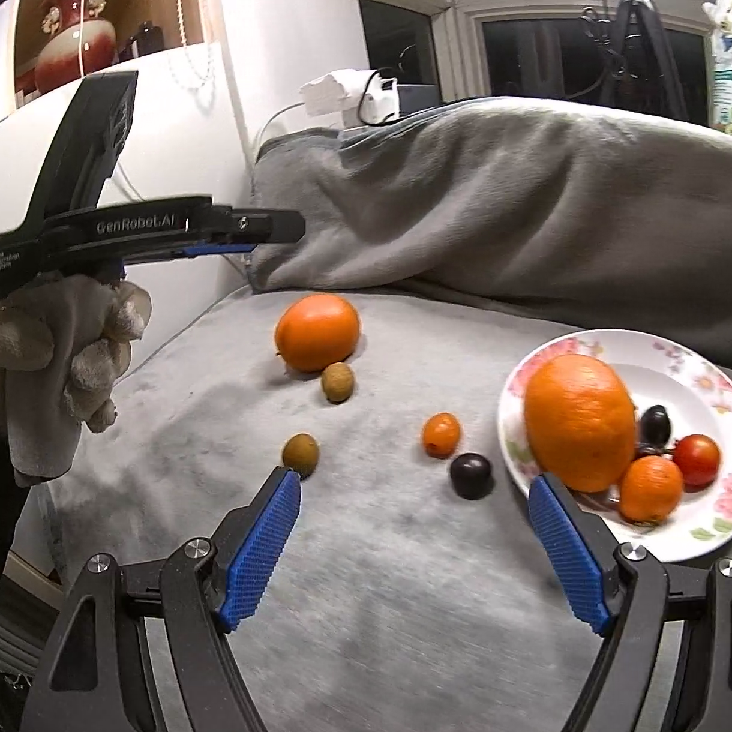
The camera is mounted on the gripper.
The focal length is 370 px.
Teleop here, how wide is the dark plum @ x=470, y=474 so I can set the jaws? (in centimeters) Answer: Approximately 2.4 cm
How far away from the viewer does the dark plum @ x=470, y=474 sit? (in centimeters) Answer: Approximately 19.7 cm
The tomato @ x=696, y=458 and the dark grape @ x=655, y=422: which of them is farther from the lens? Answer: The dark grape
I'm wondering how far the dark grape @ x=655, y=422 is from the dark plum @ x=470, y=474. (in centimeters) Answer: Approximately 12.0 cm
